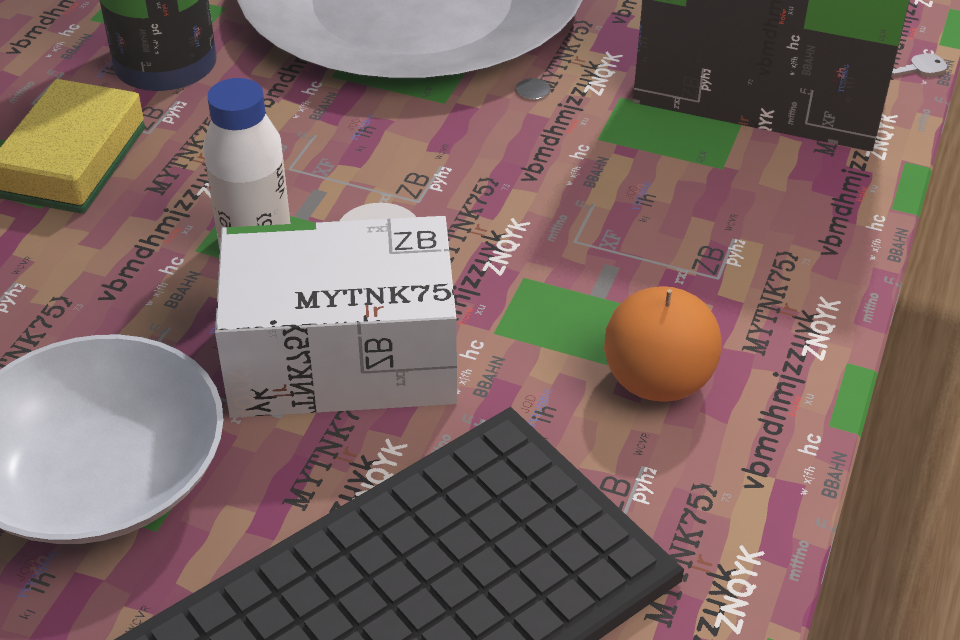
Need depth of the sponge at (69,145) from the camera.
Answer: 89.4 cm or so.
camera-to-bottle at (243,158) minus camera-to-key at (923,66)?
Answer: That's about -19.4 cm.
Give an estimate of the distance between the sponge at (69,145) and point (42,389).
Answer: Best guess: 19.1 cm.
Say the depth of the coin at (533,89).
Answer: The depth is 98.1 cm.
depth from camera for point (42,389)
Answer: Close to 76.8 cm.
